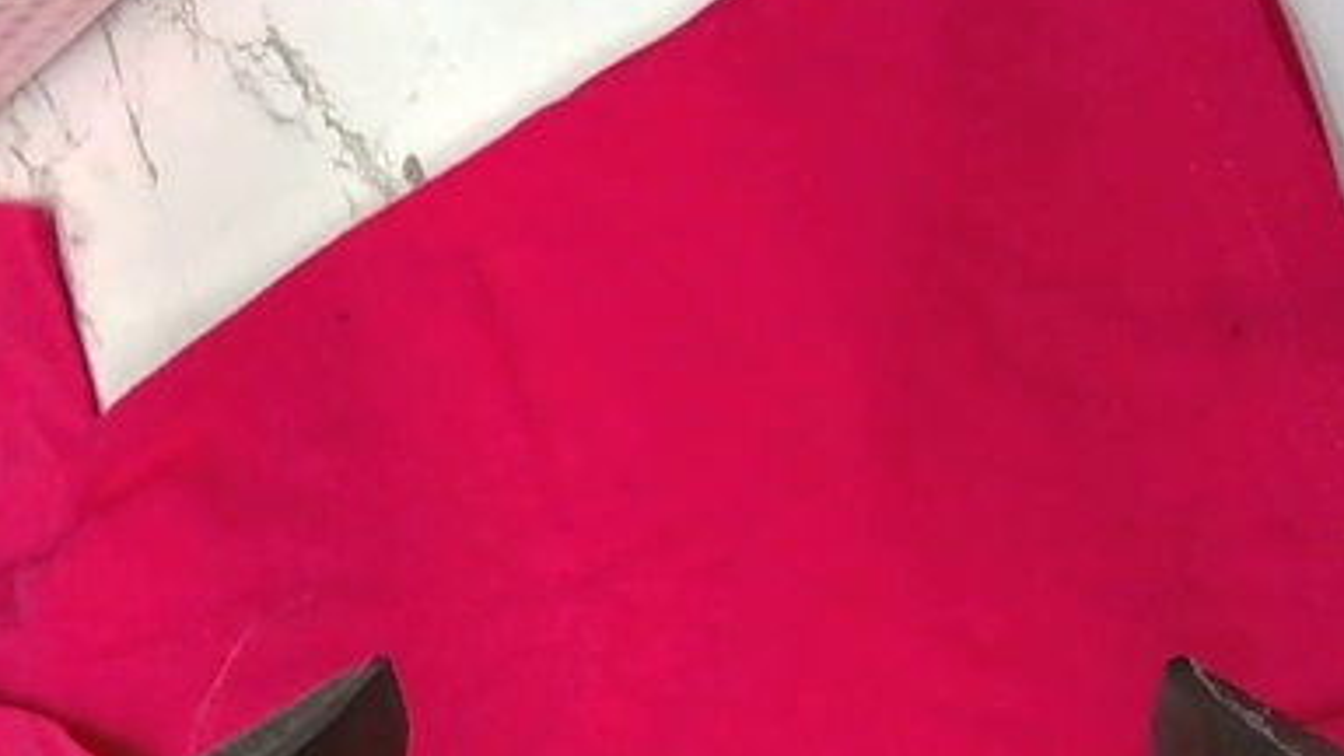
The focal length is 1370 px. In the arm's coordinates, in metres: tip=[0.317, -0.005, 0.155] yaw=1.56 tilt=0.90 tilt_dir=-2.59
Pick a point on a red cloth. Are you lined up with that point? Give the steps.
Red cloth: pixel (778, 449)
Spot straight below the gripper: (1181, 536)
Error right in the picture ≈ -0.094 m
Error up in the picture ≈ 0.012 m
Picture right, in the arm's axes = (cos(yaw), sin(yaw)) = (cos(1.56), sin(1.56)) = (0.011, 1.000)
Picture up, in the arm's axes = (-sin(yaw), cos(yaw)) = (-1.000, 0.011)
Move = error right · picture right + error up · picture up = -0.094 · (0.011, 1.000) + 0.012 · (-1.000, 0.011) = (-0.013, -0.094) m
Goal = tip + move = (0.317, -0.005) + (-0.013, -0.094) = (0.304, -0.099) m
Length of the move = √((-0.013)² + (-0.094)²) = 0.095 m
Lined up (within 0.02 m)? 0.095 ≥ 0.02, so no
